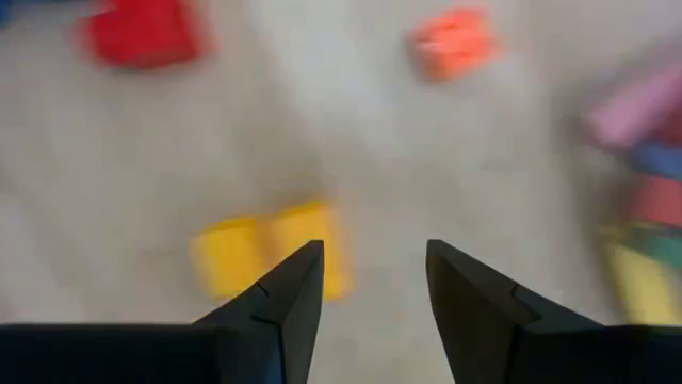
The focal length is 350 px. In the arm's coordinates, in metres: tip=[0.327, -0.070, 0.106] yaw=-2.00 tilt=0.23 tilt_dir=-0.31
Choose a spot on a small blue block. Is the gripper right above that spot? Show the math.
Small blue block: at (656, 158)
Spot straight below the gripper: (363, 199)
Offset right in the picture ≈ 0.169 m
Offset up in the picture ≈ 0.027 m
Picture right, in the arm's axes = (cos(yaw), sin(yaw)) = (cos(-2.00), sin(-2.00)) = (-0.416, -0.909)
Picture up, in the arm's axes = (-sin(yaw), cos(yaw)) = (0.909, -0.416)
Move = offset right × picture right + offset up × picture up = 0.169 × (-0.416, -0.909) + 0.027 × (0.909, -0.416) = (-0.046, -0.165) m
New position = tip + move = (0.327, -0.070) + (-0.046, -0.165) = (0.281, -0.235) m
Length of the move = √((-0.046)² + (-0.165)²) = 0.171 m
Lined up (within 0.02 m)? 0.171 ≥ 0.02, so no
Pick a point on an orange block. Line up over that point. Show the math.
Orange block: at (455, 38)
Spot straight below the gripper: (363, 199)
Offset right in the picture ≈ 0.048 m
Offset up in the picture ≈ 0.090 m
Picture right, in the arm's axes = (cos(yaw), sin(yaw)) = (cos(-2.00), sin(-2.00)) = (-0.416, -0.909)
Picture up, in the arm's axes = (-sin(yaw), cos(yaw)) = (0.909, -0.416)
Move = offset right × picture right + offset up × picture up = 0.048 × (-0.416, -0.909) + 0.090 × (0.909, -0.416) = (0.062, -0.081) m
New position = tip + move = (0.327, -0.070) + (0.062, -0.081) = (0.389, -0.151) m
Length of the move = √(0.062² + (-0.081)²) = 0.102 m
Already lined up (within 0.02 m)? 0.102 ≥ 0.02, so no
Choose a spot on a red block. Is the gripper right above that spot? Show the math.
Red block: at (656, 204)
Spot straight below the gripper: (363, 199)
Offset right in the picture ≈ 0.162 m
Offset up in the picture ≈ 0.002 m
Picture right, in the arm's axes = (cos(yaw), sin(yaw)) = (cos(-2.00), sin(-2.00)) = (-0.416, -0.909)
Picture up, in the arm's axes = (-sin(yaw), cos(yaw)) = (0.909, -0.416)
Move = offset right × picture right + offset up × picture up = 0.162 × (-0.416, -0.909) + 0.002 × (0.909, -0.416) = (-0.066, -0.148) m
New position = tip + move = (0.327, -0.070) + (-0.066, -0.148) = (0.261, -0.218) m
Length of the move = √((-0.066)² + (-0.148)²) = 0.162 m
Lined up (within 0.02 m)? 0.162 ≥ 0.02, so no
